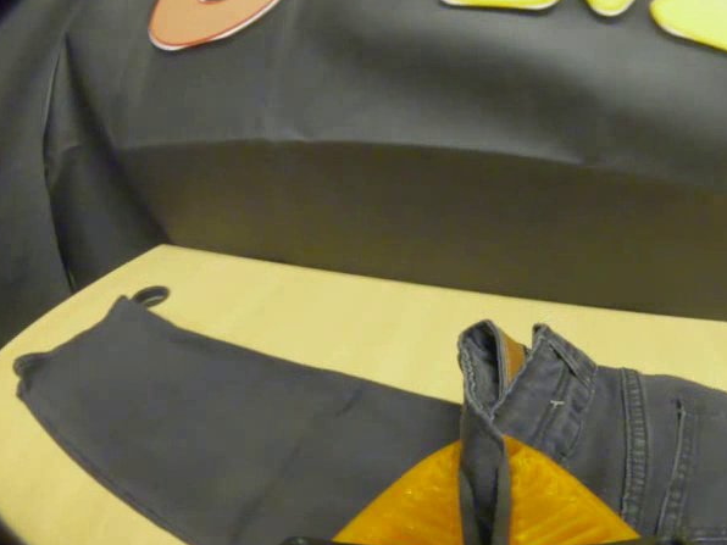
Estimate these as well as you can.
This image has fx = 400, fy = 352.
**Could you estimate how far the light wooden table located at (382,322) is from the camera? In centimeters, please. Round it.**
41

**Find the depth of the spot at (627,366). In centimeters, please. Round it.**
30

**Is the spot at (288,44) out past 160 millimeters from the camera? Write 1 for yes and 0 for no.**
1

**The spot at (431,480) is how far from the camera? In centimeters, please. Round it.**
10

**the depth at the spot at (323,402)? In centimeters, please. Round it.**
29

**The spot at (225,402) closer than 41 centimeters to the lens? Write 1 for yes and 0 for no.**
1

